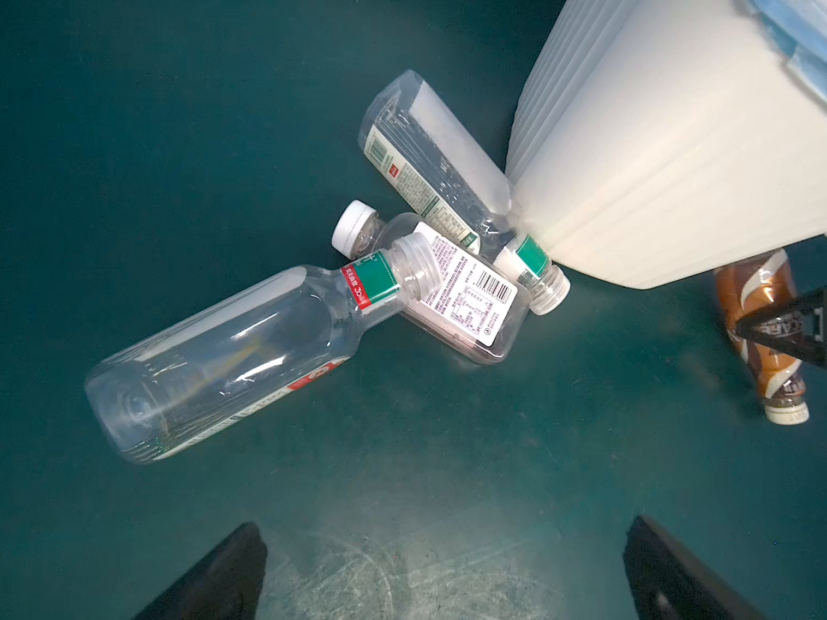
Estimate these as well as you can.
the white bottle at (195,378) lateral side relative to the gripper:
Left
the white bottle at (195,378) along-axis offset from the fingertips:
10.4 cm
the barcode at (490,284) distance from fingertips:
20.9 cm
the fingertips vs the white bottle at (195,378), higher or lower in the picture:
Lower
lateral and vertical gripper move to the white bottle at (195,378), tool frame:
Left 13.0 cm / down 2.4 cm
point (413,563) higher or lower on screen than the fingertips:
Lower
